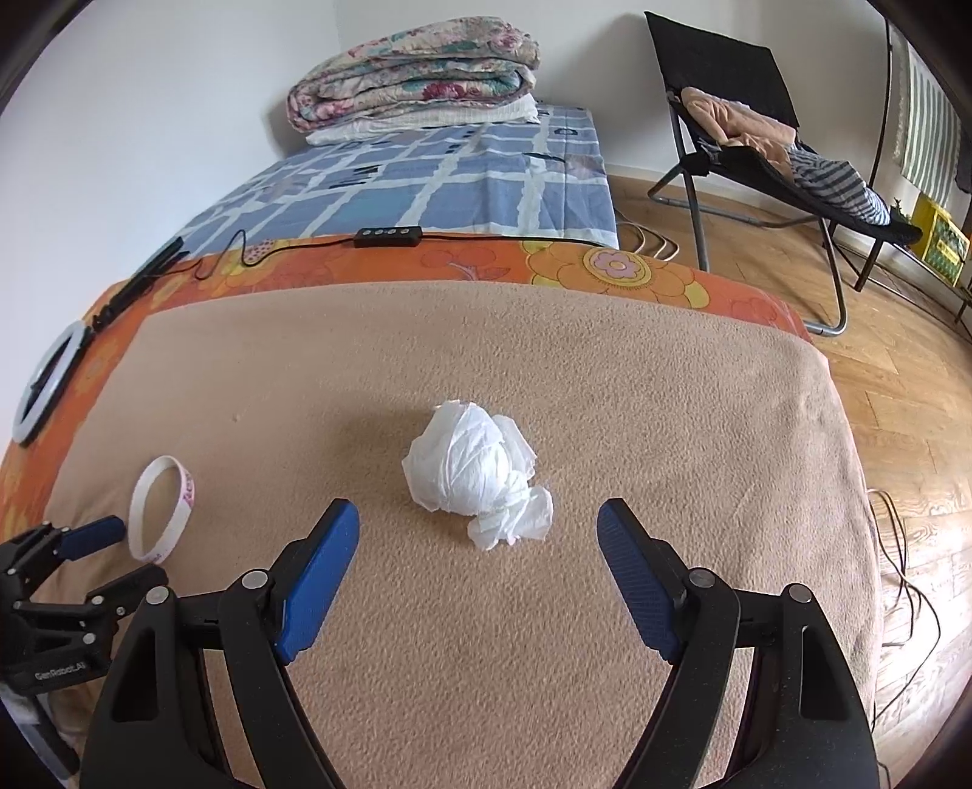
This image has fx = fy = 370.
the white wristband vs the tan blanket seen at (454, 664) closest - the tan blanket
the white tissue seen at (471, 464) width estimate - 39 mm
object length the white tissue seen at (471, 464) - 62 mm
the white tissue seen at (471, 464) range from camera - 135 mm
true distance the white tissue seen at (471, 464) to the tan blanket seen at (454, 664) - 80 mm
